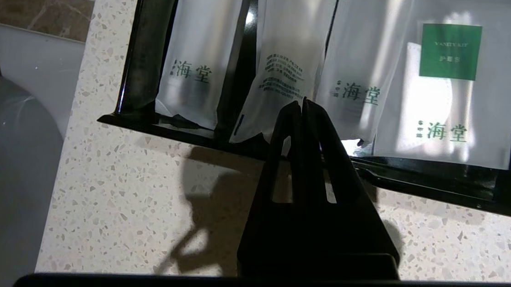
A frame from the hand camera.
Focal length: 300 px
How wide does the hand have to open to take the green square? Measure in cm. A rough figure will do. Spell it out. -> Three centimetres.
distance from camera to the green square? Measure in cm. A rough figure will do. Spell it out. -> Fifteen centimetres.
